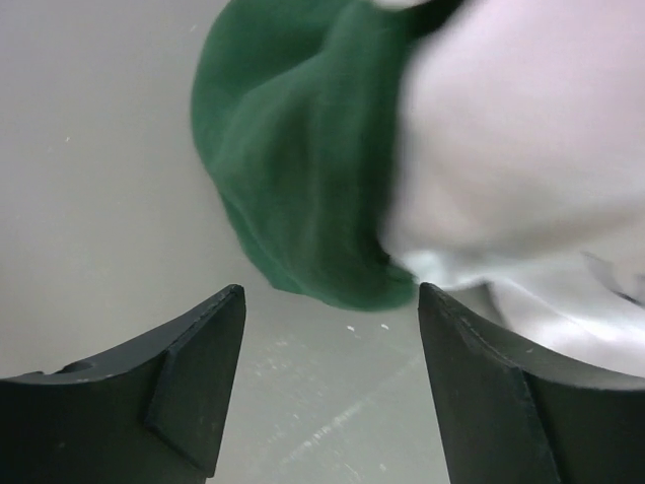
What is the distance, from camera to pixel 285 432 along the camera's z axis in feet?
0.850

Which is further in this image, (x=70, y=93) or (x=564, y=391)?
(x=70, y=93)

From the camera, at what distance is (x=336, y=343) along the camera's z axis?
25.0 cm

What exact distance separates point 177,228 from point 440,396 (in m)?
0.198

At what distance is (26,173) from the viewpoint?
0.269m

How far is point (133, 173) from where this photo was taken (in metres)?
0.259

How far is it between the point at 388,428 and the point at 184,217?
18.8cm

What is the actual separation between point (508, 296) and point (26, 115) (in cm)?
33.1

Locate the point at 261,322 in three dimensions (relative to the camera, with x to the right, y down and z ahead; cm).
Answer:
(-3.9, 5.2, 25.5)

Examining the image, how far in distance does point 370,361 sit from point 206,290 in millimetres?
115

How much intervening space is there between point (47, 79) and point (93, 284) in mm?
139

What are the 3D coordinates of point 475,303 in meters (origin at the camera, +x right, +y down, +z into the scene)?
(0.092, 0.037, 0.237)

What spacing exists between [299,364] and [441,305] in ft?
0.517

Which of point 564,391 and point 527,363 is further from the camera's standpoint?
point 527,363

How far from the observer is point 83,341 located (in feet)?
0.894

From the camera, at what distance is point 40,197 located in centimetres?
26.9

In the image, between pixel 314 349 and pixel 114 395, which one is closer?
pixel 114 395

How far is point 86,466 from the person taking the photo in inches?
2.38

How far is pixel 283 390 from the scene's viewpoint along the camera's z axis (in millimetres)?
257

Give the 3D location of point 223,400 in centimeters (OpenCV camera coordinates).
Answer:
(-3.0, 4.9, 12.2)

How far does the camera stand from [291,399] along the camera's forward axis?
0.843 ft

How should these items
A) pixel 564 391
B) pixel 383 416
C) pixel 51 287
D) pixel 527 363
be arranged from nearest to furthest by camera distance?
pixel 564 391 < pixel 527 363 < pixel 383 416 < pixel 51 287

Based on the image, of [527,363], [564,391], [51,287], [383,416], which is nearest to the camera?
[564,391]
